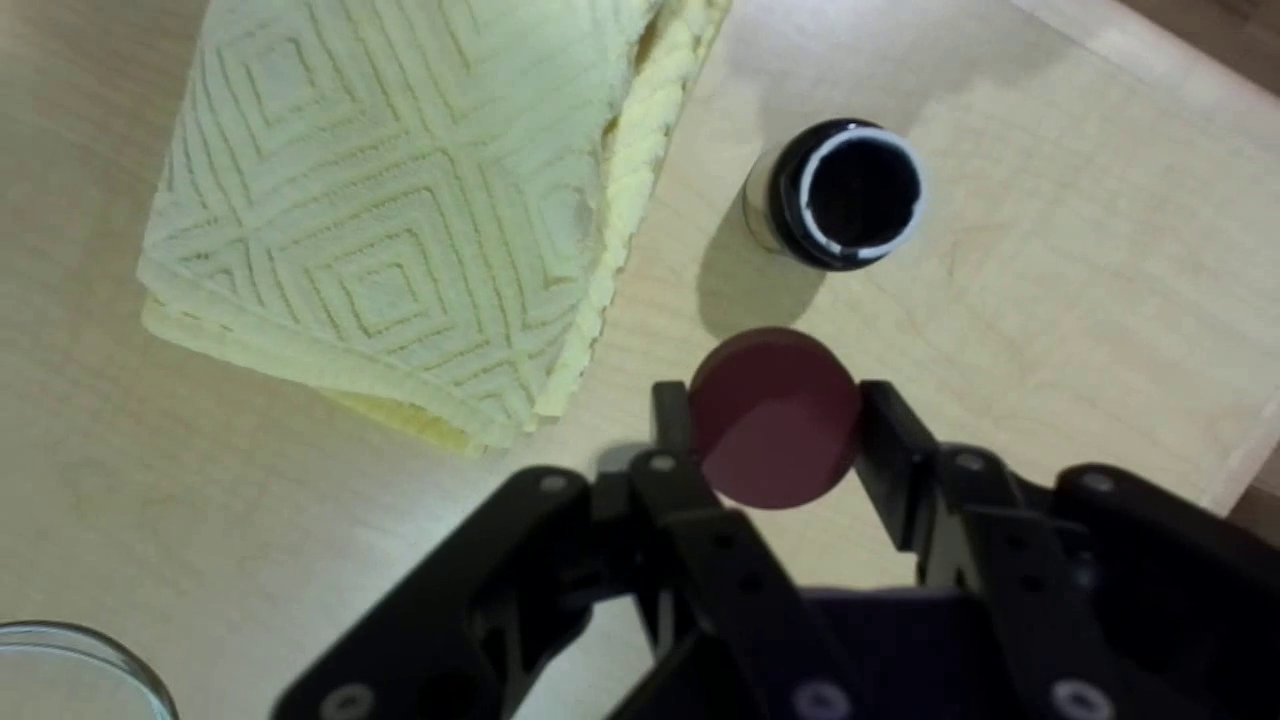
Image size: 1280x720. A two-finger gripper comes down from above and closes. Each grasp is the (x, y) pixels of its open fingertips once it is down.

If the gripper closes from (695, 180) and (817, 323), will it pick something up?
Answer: No

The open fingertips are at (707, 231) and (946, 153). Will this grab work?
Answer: Yes

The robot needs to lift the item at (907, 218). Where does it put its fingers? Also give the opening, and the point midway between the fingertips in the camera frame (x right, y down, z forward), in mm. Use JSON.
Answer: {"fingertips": [[822, 91], [826, 299]], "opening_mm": 66, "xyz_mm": [58, -53, 238]}

